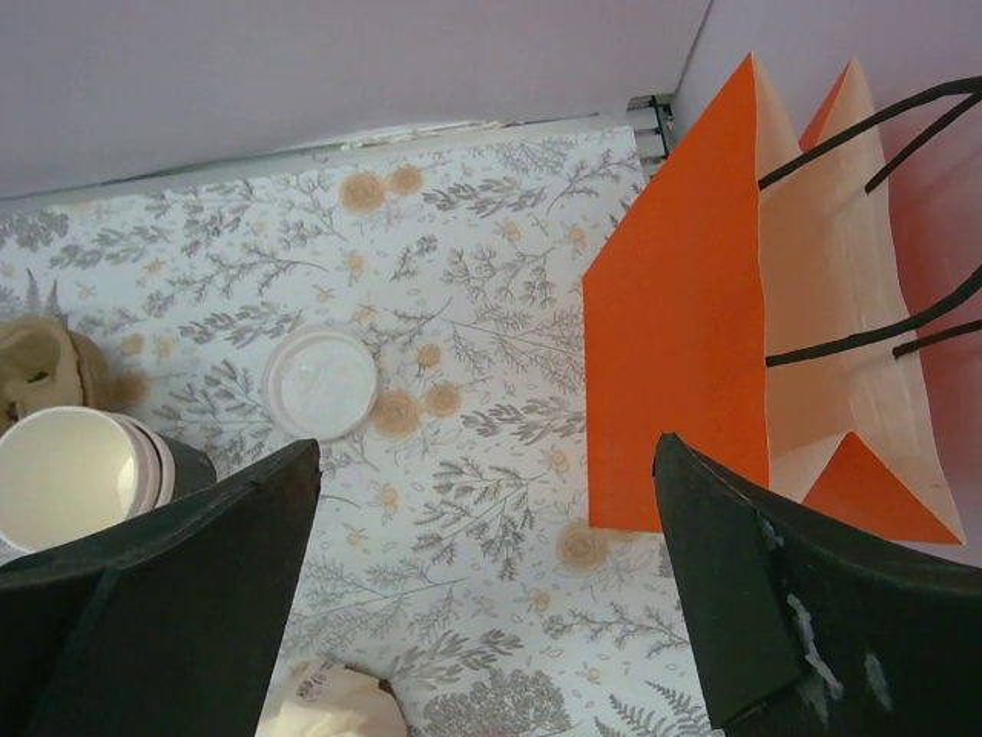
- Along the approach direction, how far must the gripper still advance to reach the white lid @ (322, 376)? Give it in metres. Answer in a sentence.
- The approach-axis offset between the TCP and the white lid @ (322, 376) is 0.233 m.
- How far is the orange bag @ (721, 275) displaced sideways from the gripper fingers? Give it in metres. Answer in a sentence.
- Laterally, the orange bag @ (721, 275) lies away from the gripper tips by 0.104 m to the right.
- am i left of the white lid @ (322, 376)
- No
